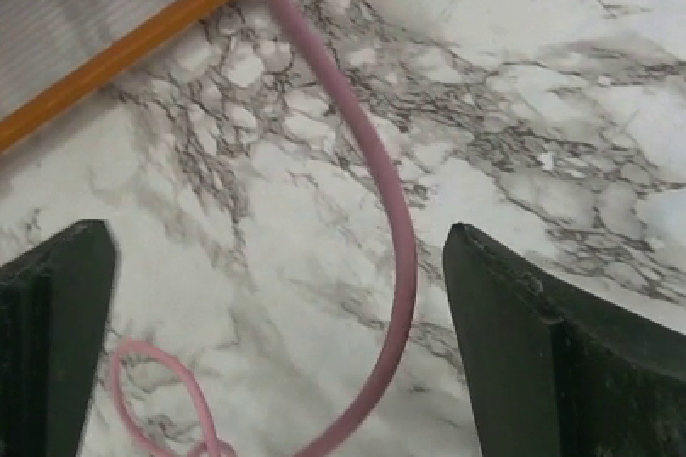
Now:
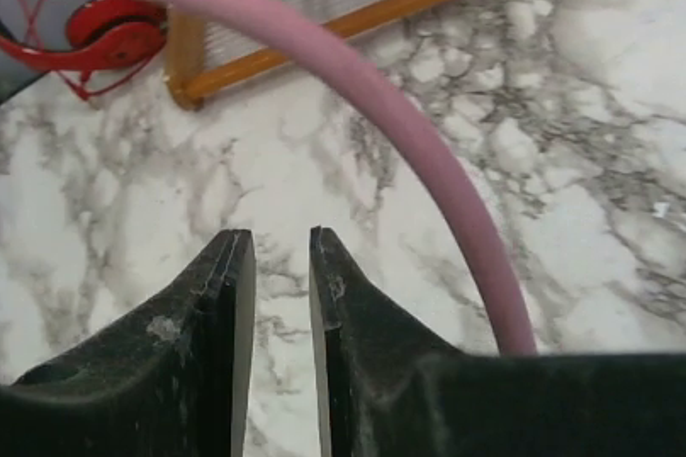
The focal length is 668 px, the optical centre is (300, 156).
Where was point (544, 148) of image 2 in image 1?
[404, 127]
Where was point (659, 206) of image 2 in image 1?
[544, 157]
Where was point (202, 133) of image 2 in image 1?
out of view
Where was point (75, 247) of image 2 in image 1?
out of view
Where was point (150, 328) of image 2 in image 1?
on the gripper
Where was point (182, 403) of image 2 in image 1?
on the gripper
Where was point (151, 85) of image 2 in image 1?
out of view
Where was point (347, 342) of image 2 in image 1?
on the gripper
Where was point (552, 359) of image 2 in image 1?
on the gripper
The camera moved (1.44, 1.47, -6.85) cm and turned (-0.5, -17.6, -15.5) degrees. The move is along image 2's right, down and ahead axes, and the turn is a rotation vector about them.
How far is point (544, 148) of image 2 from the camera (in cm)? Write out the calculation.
In image 1: (404, 127)
Lens distortion: small
Without the rotation = (404, 127) rotated by (0.5, 17.6, 15.5) degrees = (635, 179)
Disparity in x = 635 - 544 = 91 px
Pixels from centre = 635 - 300 = 335 px
Depth = (focal length * move right - pixels from centre * move ahead) / disparity = (668 * 1.44 - 335 * (-6.85)) / 91 = (961.92 - (-2294.75)) / 91 = 3256.67 / 91 = 35.8 cm
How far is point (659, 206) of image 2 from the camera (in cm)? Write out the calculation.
In image 1: (544, 157)
Lens distortion: small
Without the rotation = (544, 157) rotated by (0.5, 17.6, 15.5) degrees = (802, 259)
Disparity in x = 802 - 659 = 143 px
Pixels from centre = 802 - 300 = 502 px
Depth = (focal length * move right - pixels from centre * move ahead) / disparity = (668 * 1.44 - 502 * (-6.85)) / 143 = (961.92 - (-3438.7)) / 143 = 4400.62 / 143 = 30.8 cm
